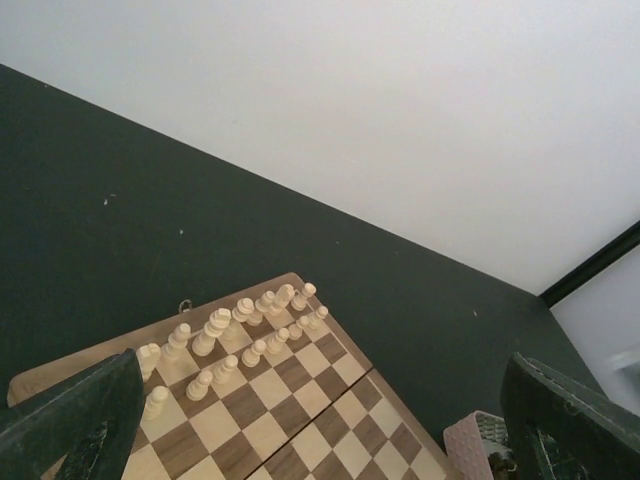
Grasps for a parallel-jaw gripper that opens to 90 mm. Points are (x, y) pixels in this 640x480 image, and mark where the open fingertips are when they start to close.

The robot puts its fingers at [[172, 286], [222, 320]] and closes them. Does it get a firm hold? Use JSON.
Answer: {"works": false, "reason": "slips"}

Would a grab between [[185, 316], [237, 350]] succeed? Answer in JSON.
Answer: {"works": true}

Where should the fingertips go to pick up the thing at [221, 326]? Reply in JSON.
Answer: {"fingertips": [[203, 318], [216, 353]]}

